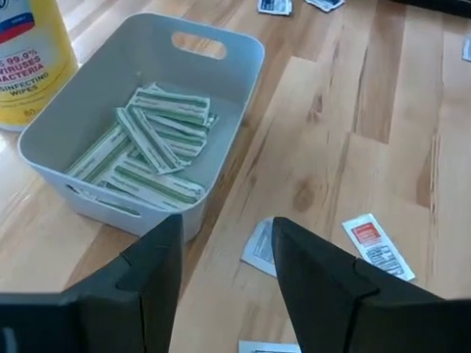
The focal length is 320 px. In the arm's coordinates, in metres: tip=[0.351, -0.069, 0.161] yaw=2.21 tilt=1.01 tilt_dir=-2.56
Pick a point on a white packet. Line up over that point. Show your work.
White packet: pixel (369, 236)
Spot straight below the gripper: (199, 332)
Gap right in the image: about 0.145 m
Gap up in the image: about 0.076 m
Image right, in the arm's axes = (cos(yaw), sin(yaw)) = (cos(2.21), sin(2.21)) = (-0.597, 0.803)
Image up, in the arm's axes = (-sin(yaw), cos(yaw)) = (-0.803, -0.597)
Move = gap right * image right + gap up * image up = 0.145 * (-0.597, 0.803) + 0.076 * (-0.803, -0.597) = (-0.148, 0.071) m
Target = tip + move = (0.351, -0.069) + (-0.148, 0.071) = (0.203, 0.002) m
Length of the move = sqrt((-0.148)^2 + 0.071^2) = 0.164 m
Already lined up (within 0.02 m)? 0.164 >= 0.02, so no
